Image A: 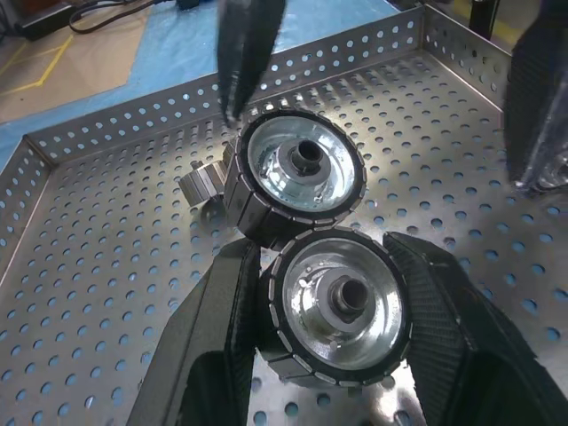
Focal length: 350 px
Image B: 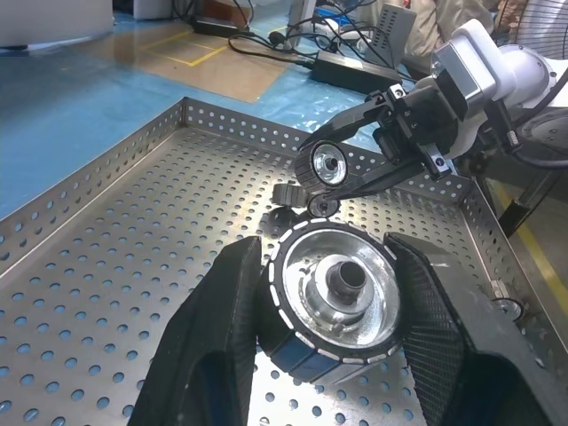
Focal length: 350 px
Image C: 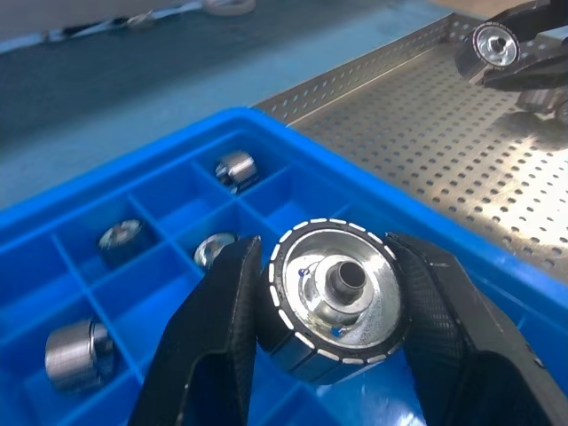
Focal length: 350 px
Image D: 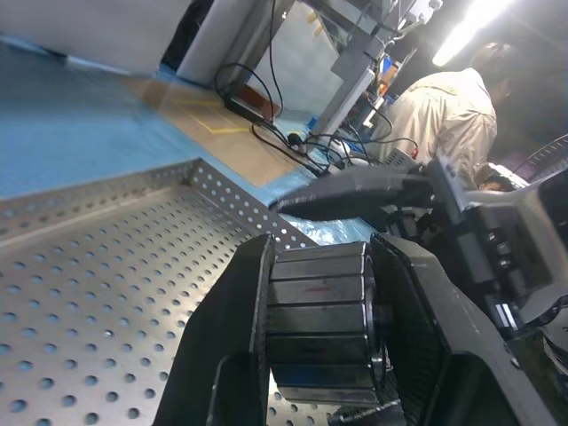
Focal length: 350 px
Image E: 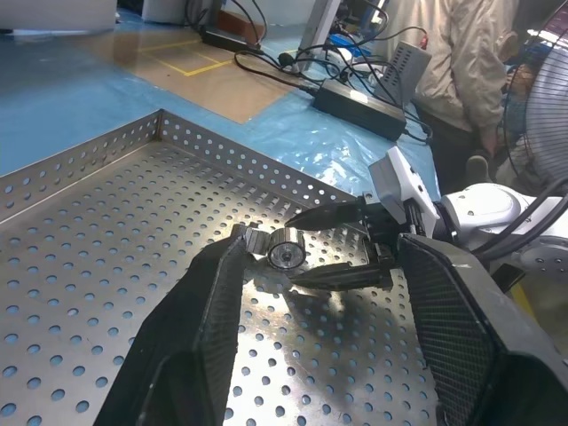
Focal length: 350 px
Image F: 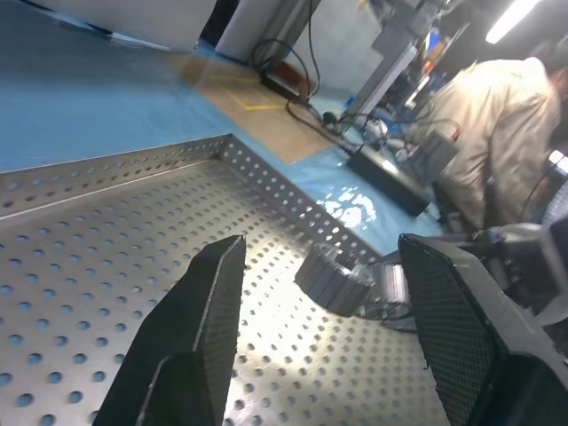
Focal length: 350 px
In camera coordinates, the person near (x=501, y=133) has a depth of 110 centimeters.
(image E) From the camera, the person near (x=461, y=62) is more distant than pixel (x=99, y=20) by 42 centimeters.
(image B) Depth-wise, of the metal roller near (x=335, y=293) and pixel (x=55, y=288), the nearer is the metal roller near (x=335, y=293).
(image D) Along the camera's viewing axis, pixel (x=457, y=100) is 122 centimeters out.
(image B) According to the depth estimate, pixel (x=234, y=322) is 7 centimeters from the camera.
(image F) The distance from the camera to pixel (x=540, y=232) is 21 centimeters.
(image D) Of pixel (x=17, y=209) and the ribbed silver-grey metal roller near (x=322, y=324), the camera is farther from pixel (x=17, y=209).
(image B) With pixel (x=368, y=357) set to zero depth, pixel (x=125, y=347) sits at 13 centimeters.
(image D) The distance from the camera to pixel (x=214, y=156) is 58 centimeters.
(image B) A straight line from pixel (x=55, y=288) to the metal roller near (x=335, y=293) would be 23 centimeters long.
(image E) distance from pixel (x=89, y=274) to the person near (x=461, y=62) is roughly 117 centimeters
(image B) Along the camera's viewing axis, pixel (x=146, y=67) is 60 centimeters out.
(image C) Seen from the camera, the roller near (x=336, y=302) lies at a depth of 8 centimeters.
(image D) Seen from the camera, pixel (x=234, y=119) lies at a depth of 86 centimeters.
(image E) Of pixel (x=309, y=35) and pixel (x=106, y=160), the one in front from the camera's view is pixel (x=106, y=160).
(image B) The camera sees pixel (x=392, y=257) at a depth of 10 centimeters.
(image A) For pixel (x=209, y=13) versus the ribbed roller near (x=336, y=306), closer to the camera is the ribbed roller near (x=336, y=306).
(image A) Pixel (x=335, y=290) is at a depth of 8 centimeters.
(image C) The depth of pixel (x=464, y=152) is 33 centimeters.
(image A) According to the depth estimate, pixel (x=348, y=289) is 8 centimeters from the camera.
